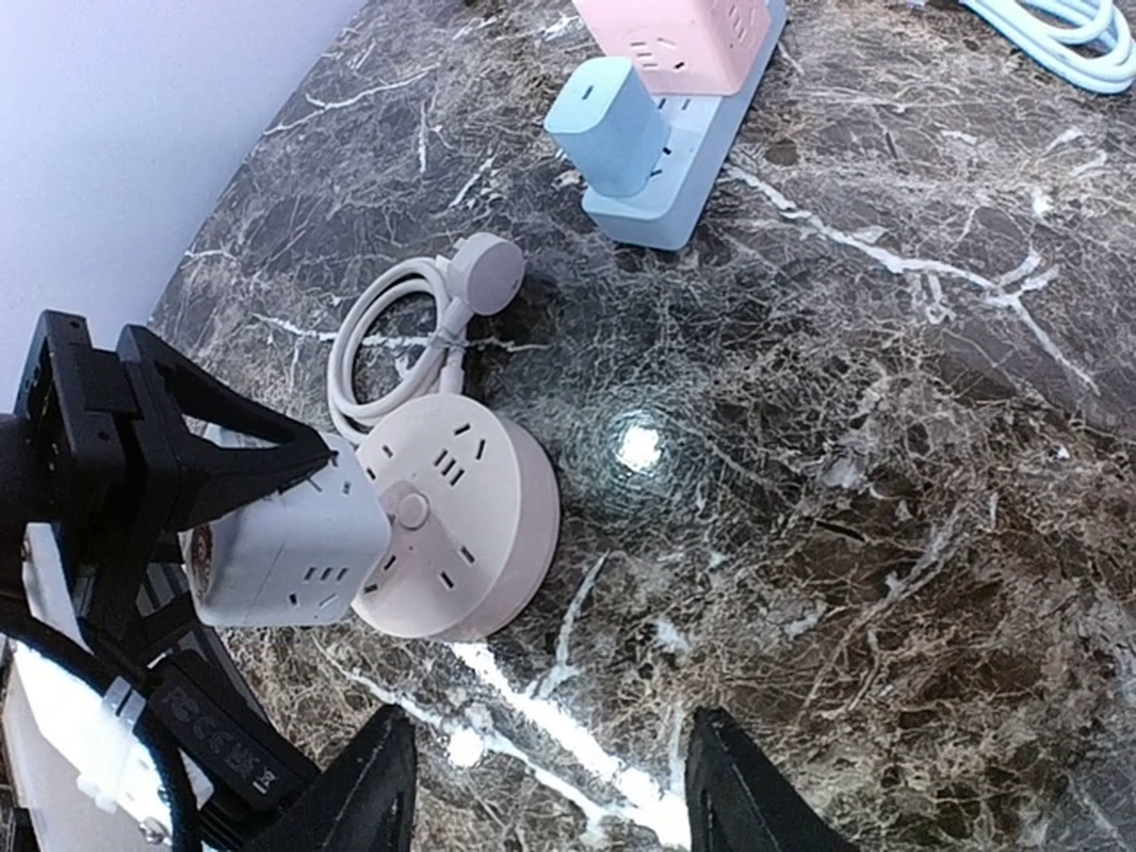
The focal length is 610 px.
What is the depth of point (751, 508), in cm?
19.9
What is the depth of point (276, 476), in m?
0.17
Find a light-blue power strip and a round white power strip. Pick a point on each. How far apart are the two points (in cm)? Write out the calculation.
Light-blue power strip: at (648, 155), depth ~ 22.9 cm
Round white power strip: at (464, 480), depth ~ 22.8 cm
Gap in the image plane ~ 14.9 cm
Depth gap = 22.9 - 22.8 = 0.1 cm
Distance = sqrt(gap in the image plane**2 + depth gap**2) = sqrt(14.9**2 + 0.1**2) = 14.9 cm
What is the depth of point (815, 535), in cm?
18.5
